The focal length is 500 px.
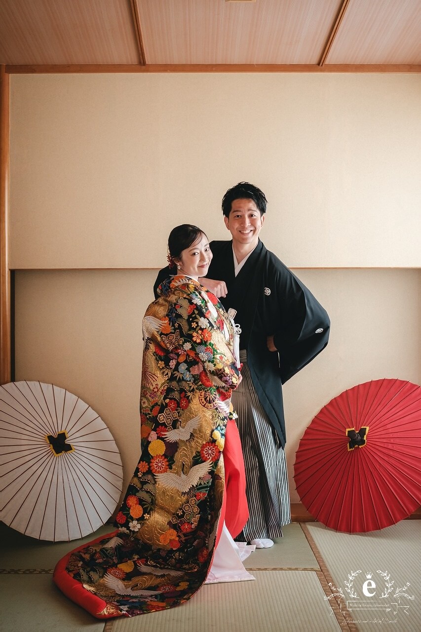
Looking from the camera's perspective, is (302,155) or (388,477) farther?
(302,155)

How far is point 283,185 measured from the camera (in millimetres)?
3176

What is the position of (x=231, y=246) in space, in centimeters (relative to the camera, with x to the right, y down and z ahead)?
(13, -42, 301)

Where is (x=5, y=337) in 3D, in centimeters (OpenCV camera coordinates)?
(-132, 14, 321)

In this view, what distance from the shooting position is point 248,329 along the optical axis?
2.89m

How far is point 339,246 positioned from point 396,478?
142cm

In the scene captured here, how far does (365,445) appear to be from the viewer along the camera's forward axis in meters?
2.79

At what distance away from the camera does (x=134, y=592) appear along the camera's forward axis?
7.20 feet

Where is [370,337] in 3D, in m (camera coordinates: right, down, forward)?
(1.10, 0.15, 3.41)

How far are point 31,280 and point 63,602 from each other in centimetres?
197

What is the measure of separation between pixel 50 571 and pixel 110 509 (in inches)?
21.9

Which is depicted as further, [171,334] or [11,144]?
[11,144]

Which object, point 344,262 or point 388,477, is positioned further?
point 344,262

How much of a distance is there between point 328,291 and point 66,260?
1.75m

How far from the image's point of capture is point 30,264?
10.5 ft

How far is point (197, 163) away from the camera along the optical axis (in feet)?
10.4

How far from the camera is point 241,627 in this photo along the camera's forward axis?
1998 mm

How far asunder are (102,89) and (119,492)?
2544 millimetres

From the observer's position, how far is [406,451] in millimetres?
2725

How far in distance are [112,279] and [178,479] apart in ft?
4.93

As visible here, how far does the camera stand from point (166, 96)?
124 inches
